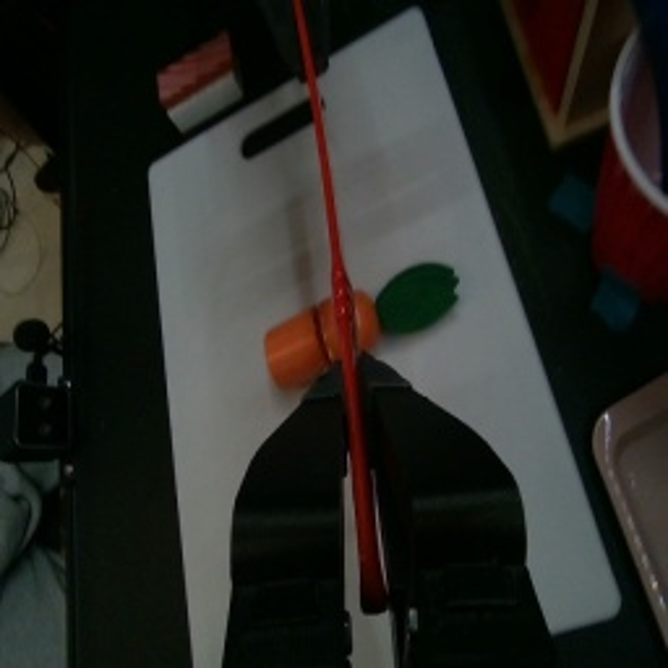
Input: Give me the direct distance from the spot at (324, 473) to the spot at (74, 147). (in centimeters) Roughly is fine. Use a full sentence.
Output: The spot at (74, 147) lies at a distance from the spot at (324, 473) of about 52 cm.
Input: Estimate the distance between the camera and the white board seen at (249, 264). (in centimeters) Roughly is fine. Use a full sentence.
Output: Judging by eye, the white board seen at (249, 264) is 36 cm from the camera.
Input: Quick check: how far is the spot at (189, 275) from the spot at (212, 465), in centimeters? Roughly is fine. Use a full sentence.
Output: Between the spot at (189, 275) and the spot at (212, 465), the distance is 13 cm.
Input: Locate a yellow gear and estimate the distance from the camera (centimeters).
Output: This image doesn't seem to have a yellow gear in it.
